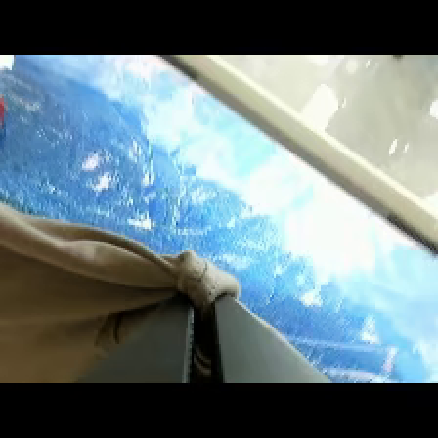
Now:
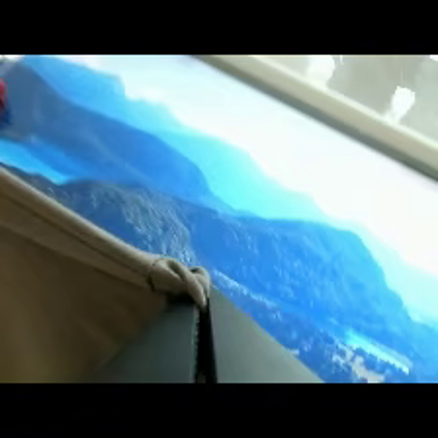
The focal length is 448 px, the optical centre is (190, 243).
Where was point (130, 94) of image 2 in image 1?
[157, 138]
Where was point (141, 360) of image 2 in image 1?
on the gripper
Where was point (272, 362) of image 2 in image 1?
on the gripper
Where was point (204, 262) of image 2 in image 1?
hidden
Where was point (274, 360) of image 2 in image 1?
on the gripper
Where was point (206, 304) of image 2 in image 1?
on the gripper
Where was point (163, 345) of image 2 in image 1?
on the gripper
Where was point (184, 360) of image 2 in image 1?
on the gripper
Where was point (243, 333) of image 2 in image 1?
on the gripper
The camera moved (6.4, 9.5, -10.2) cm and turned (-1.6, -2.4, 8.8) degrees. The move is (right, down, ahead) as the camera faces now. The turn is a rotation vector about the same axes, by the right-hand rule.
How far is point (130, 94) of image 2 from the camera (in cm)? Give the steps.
In image 1: (157, 138)
Lens distortion: small
Without the rotation = (157, 138) rotated by (1.6, 2.4, -8.8) degrees = (159, 130)
Parallax in y = 130 − 94 = 36 px
Pixels from centre = 130 − 243 = -113 px
Depth = (focal length × move down − pixels from centre × move ahead) / parallax = (448 × 9.5 − (-113) × (-10.2)) / 36 = (4256 − 1152.6) / 36 = 3103.4 / 36 = 86.2 cm
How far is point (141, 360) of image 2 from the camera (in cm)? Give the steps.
In image 1: it moves with the camera, so can't triangulate
Depth by eye ≈ 10.6 cm
